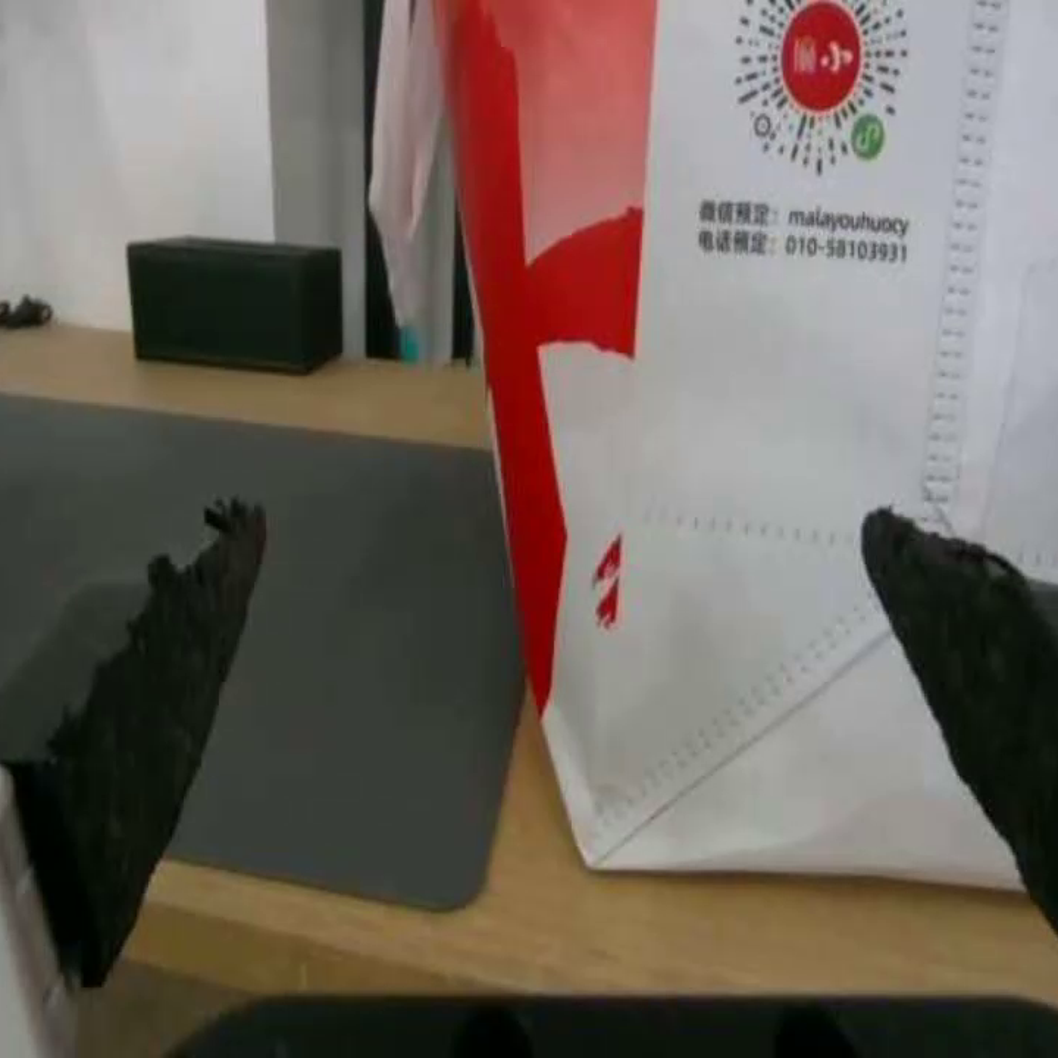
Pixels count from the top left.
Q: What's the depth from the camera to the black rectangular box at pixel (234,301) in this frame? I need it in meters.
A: ~0.770m.
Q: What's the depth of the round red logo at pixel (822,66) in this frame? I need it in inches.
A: ~7.5in.
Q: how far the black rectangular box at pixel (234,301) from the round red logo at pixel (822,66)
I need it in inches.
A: ~27.4in.
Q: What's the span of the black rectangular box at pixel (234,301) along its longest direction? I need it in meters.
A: ~0.229m.
